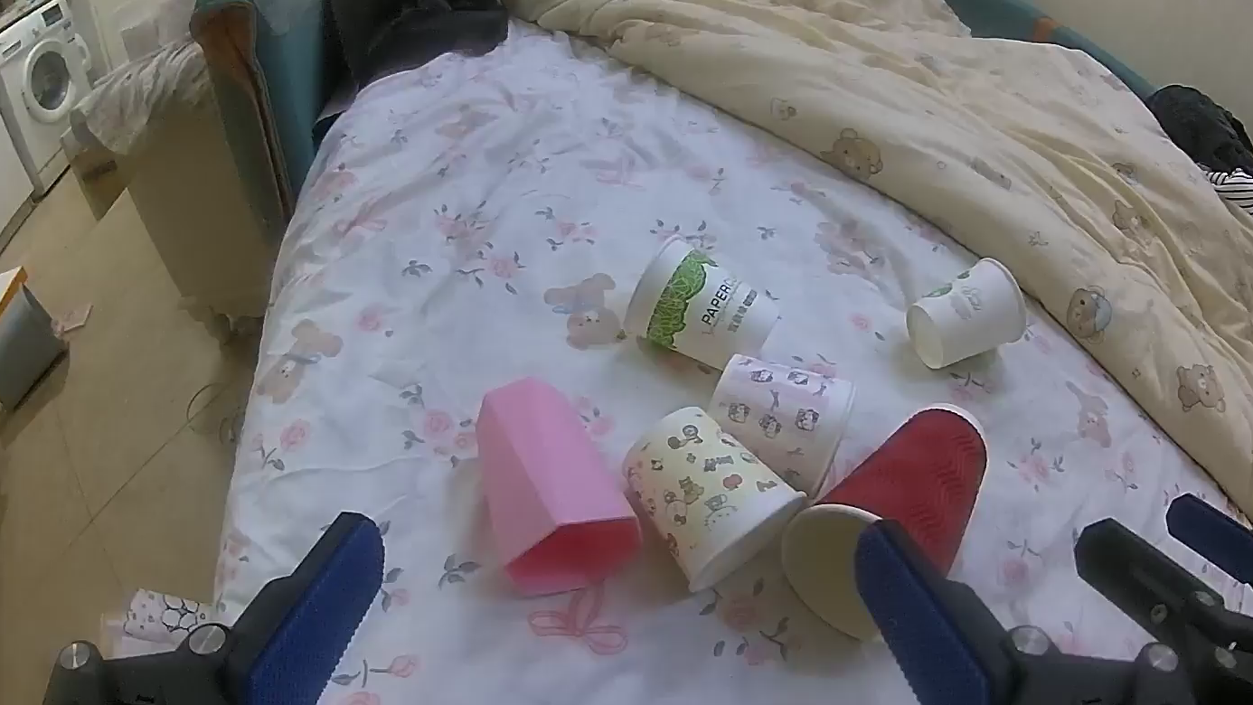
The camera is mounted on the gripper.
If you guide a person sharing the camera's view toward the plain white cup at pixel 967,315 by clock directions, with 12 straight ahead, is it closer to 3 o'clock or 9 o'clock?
3 o'clock
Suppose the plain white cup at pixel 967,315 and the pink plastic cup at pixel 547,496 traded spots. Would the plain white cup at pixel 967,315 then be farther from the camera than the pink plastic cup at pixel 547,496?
No
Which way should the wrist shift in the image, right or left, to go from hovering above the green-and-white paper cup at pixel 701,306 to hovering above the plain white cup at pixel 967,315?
Right
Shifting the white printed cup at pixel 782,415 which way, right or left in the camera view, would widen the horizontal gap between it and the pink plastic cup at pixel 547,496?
Right
